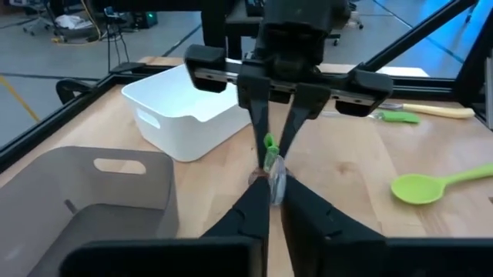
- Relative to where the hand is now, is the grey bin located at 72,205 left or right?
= left
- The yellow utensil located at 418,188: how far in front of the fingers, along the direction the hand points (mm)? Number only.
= 162
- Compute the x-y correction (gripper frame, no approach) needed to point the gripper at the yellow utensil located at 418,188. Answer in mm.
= right: 192 and down: 99
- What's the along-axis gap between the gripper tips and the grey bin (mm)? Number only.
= 137
